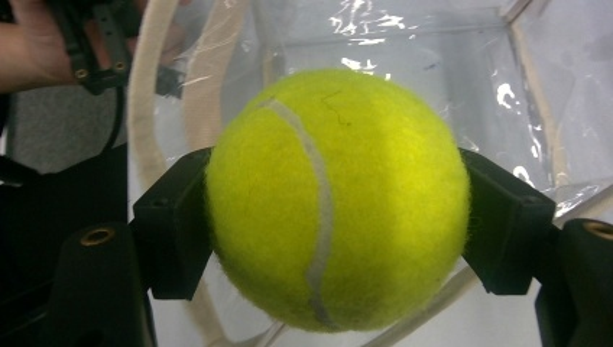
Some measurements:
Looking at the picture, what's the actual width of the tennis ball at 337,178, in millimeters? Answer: 65 mm
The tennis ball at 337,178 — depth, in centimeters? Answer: 6.6 cm
